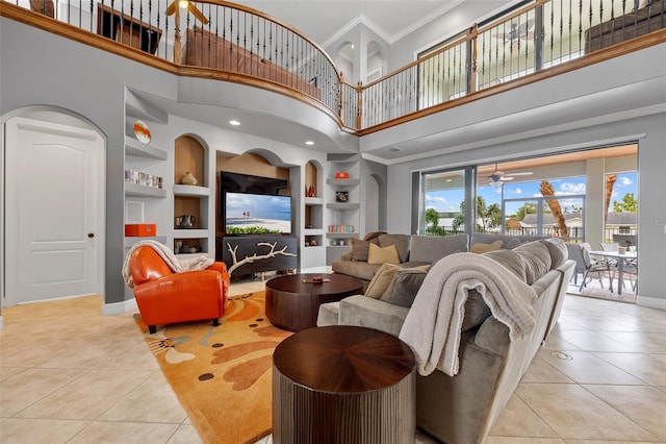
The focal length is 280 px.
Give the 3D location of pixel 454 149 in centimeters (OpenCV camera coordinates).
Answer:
(236, -141, 549)

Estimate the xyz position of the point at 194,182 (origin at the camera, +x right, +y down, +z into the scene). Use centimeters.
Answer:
(-225, -63, 455)

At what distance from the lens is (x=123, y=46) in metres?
3.30

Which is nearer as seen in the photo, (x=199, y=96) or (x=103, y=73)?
(x=103, y=73)

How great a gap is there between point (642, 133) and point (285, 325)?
5.21 meters

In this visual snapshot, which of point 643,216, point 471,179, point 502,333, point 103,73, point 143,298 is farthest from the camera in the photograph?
point 471,179

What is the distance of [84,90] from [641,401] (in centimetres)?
545

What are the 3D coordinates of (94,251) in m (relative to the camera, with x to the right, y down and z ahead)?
(-3.47, 0.43, 4.09)

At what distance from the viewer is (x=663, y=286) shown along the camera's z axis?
3666 mm

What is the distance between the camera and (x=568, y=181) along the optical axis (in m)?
6.45

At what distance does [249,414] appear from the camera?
154 cm

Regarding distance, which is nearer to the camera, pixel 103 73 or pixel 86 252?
pixel 103 73

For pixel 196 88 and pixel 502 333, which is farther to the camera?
pixel 196 88

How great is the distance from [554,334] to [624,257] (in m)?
2.53

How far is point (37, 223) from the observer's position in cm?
366

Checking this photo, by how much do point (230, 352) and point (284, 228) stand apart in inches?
144

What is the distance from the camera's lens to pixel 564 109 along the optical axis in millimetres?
3652

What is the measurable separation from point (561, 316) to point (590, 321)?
0.26 meters

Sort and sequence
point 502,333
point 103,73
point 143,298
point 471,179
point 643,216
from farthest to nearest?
point 471,179 > point 643,216 > point 103,73 > point 143,298 > point 502,333

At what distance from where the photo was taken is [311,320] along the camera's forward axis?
263 cm

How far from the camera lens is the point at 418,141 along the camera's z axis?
505 centimetres

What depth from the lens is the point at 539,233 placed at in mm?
6328

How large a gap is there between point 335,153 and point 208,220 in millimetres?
3031
